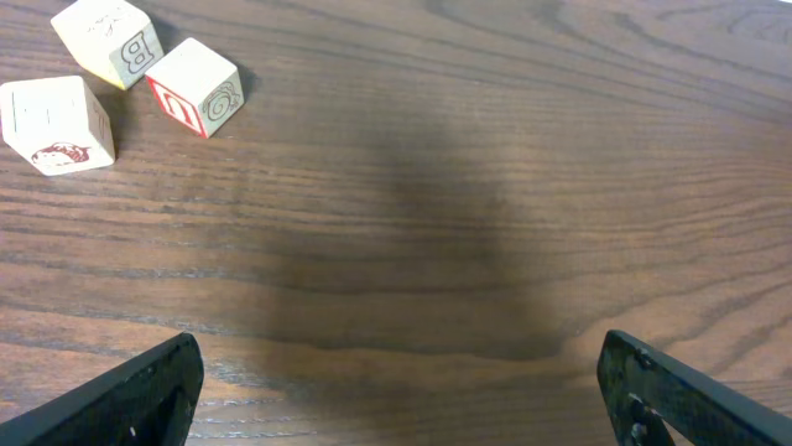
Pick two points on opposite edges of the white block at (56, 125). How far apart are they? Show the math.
Physical span ~ 4.1 cm
Endpoints: (51, 79), (62, 172)
Span in pixels = sqrt((62 - 51)**2 + (172 - 79)**2) = 94 px
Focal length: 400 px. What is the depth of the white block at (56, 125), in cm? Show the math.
Depth = focal length * physical span / span in pixels = 400 * 4.1 / 94 = 17.4 cm
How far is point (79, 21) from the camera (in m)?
0.187
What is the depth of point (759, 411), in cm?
6.3
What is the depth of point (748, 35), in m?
0.374
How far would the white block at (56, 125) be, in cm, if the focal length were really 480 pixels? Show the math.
Depth = focal length * physical span / span in pixels = 480 * 4.1 / 94 = 20.9 cm
